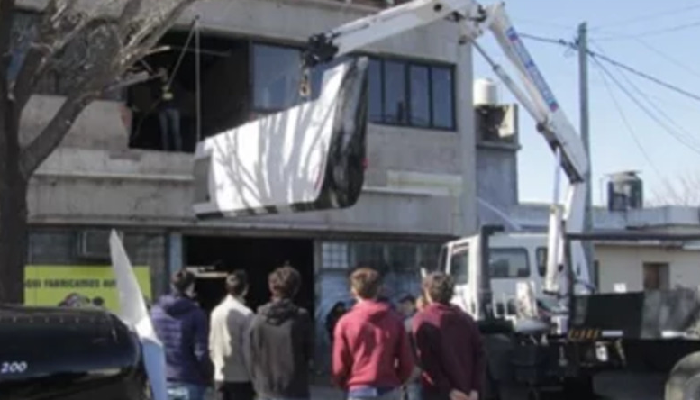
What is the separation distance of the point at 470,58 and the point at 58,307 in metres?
17.3

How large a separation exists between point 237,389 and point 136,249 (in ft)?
27.1

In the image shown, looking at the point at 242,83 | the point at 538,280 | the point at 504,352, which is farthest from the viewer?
the point at 242,83

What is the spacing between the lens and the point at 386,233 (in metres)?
19.0

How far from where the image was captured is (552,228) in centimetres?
1339

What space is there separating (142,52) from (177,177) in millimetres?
6009

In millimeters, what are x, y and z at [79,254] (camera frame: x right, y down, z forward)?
(-4139, 838, 15954)

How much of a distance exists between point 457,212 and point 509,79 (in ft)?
19.2

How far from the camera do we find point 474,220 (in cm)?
2033

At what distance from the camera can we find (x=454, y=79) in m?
20.4

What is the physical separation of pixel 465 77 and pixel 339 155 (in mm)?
9136

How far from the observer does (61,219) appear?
15.6m

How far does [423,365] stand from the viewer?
7.91 metres

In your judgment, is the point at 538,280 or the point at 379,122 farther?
the point at 379,122

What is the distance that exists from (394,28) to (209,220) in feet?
14.2

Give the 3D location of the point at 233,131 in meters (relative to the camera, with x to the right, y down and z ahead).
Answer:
(-1.63, -0.95, 14.75)

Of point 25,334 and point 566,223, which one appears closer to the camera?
point 25,334

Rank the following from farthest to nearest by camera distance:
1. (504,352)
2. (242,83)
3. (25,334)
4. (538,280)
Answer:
(242,83), (538,280), (504,352), (25,334)

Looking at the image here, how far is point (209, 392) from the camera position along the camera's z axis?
1629 cm

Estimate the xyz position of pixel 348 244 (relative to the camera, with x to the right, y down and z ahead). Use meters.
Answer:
(-0.04, 0.79, 18.92)

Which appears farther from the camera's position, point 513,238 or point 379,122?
point 379,122

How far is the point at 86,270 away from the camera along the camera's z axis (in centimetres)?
1449

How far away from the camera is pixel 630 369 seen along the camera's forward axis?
1168cm
